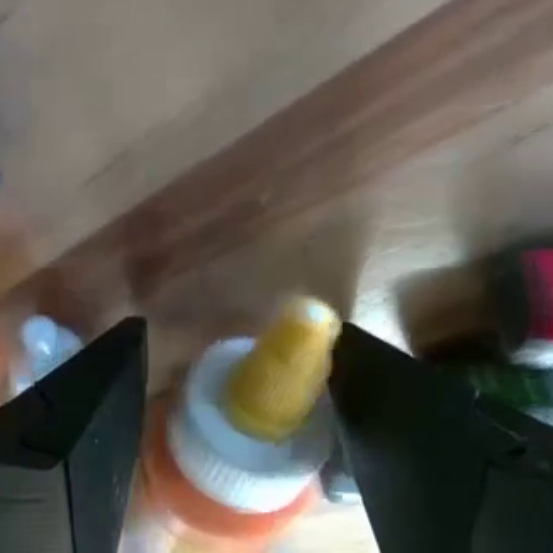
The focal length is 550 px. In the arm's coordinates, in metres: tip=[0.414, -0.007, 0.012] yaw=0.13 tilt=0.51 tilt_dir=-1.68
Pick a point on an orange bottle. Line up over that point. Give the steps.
Orange bottle: at (236, 426)
Spot straight below the gripper: (248, 348)
Error right in the image ≈ -0.002 m
Error up in the image ≈ 0.003 m
Image right, in the arm's axes = (cos(yaw), sin(yaw)) = (cos(0.13), sin(0.13)) = (0.992, 0.130)
Image up, in the arm's axes = (-sin(yaw), cos(yaw)) = (-0.130, 0.992)
Move = error right · image right + error up · image up = -0.002 · (0.992, 0.130) + 0.003 · (-0.130, 0.992) = (-0.002, 0.003) m
Goal = tip + move = (0.414, -0.007) + (-0.002, 0.003) = (0.412, -0.004) m
Distance to move = √((-0.002)² + 0.003²) = 0.004 m
Lined up already (within 0.02 m)? 0.004 < 0.02, so yes
